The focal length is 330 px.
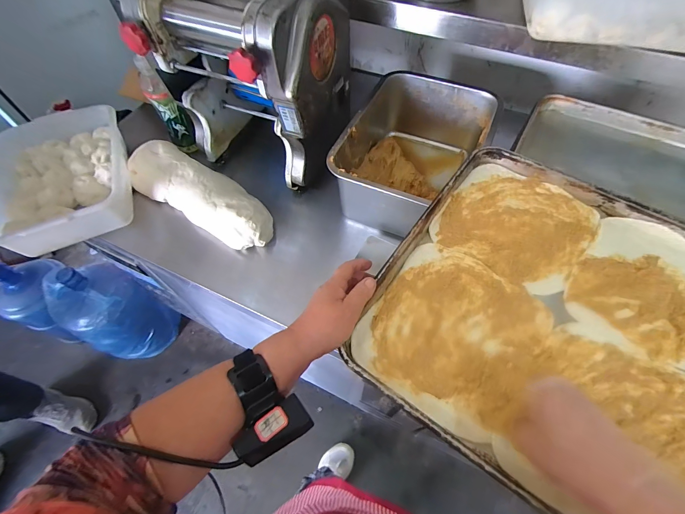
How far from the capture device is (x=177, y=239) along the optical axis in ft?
2.565

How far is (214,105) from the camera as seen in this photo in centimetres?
72.5

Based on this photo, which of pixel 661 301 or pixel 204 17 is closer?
pixel 661 301

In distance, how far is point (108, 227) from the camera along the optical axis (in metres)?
0.679

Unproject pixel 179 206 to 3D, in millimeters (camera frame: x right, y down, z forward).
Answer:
(-358, -111, 717)

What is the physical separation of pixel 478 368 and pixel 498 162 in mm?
324

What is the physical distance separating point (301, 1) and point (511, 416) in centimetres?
59.1

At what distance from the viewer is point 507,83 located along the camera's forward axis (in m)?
0.876

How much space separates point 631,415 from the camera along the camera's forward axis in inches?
13.02

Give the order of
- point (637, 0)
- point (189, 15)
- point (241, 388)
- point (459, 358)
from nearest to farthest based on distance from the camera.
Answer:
point (241, 388), point (459, 358), point (637, 0), point (189, 15)

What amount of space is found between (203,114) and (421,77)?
1.590 ft

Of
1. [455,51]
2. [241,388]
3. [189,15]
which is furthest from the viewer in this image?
[455,51]

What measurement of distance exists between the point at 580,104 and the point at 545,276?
1.325 feet

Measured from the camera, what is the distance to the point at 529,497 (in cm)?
28.0

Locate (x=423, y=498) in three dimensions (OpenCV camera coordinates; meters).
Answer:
(0.283, 0.837, 1.133)

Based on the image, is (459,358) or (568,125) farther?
(568,125)

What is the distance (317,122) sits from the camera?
2.118ft

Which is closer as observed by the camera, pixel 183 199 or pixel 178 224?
pixel 183 199

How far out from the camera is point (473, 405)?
34.4cm

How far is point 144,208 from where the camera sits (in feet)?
2.414

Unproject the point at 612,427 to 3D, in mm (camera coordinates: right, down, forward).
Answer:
(199, 126, 240)

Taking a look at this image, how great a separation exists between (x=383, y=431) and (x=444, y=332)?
982 mm

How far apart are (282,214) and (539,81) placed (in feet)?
2.414
